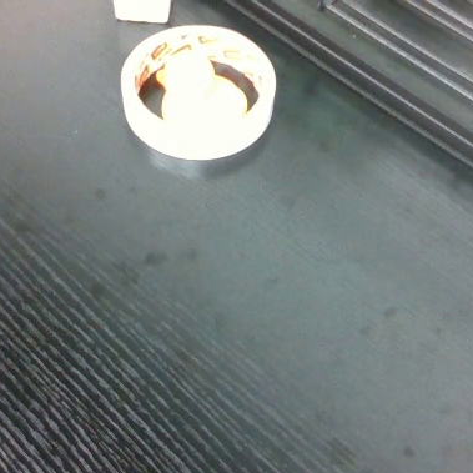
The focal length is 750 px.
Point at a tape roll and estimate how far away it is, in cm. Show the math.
Position in the image: (185, 142)
Endpoints: (122, 93), (275, 93)
Size in the image = 275 - 122 = 153 px
Physical size ≈ 8.9 cm
Depth = focal length * physical size / size in the image = 750 * 8.9 / 153 = 43.6 cm
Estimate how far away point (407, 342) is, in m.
0.399
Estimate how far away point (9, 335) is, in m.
0.386
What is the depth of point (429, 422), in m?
0.378
